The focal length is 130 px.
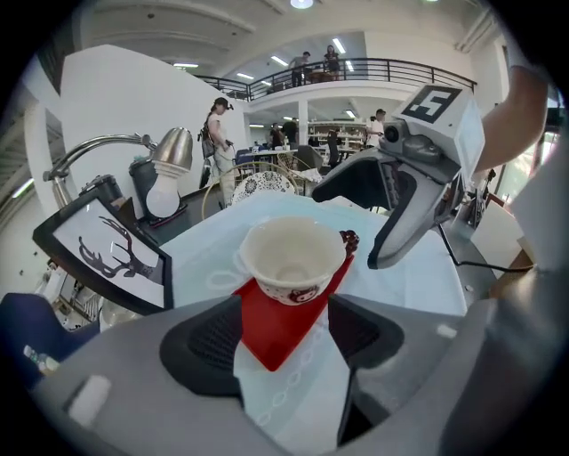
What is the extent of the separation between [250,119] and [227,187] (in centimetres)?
400.6

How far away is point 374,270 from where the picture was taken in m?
0.201

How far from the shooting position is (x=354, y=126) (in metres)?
3.015

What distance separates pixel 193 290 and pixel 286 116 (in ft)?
18.394

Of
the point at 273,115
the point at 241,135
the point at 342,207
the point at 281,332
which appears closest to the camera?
the point at 281,332

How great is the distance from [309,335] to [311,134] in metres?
4.835

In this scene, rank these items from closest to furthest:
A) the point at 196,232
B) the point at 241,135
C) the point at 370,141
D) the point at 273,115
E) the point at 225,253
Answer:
the point at 225,253, the point at 196,232, the point at 370,141, the point at 241,135, the point at 273,115

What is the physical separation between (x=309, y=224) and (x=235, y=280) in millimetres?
145

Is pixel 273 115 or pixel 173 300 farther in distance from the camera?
pixel 273 115

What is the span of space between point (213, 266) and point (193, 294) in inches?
2.36

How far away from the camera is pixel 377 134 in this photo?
2134mm

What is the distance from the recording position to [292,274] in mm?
186

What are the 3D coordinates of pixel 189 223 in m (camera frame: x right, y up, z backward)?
(-1.348, 0.085, -1.650)

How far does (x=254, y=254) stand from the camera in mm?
146

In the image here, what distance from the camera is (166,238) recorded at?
53.99 inches

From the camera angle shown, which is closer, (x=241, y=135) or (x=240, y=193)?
(x=240, y=193)

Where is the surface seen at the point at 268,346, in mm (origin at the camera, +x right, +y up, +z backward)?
(-19, -131, -122)

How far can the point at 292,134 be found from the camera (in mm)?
3352

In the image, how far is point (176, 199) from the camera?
0.163 metres

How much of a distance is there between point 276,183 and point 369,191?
66.1 centimetres

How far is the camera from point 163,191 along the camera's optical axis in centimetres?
13.9

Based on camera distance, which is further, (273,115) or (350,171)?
(273,115)

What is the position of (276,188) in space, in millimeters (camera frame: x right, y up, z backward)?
(-58, 239, -765)
